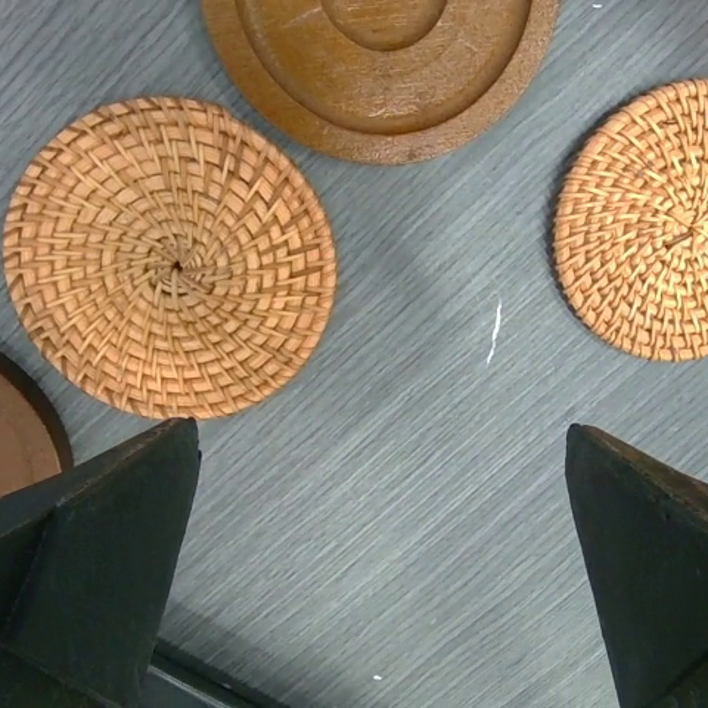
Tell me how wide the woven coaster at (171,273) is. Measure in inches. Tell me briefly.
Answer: Maybe 4.2 inches.
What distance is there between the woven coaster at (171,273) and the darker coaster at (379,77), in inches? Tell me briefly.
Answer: Around 3.6 inches, point to point.
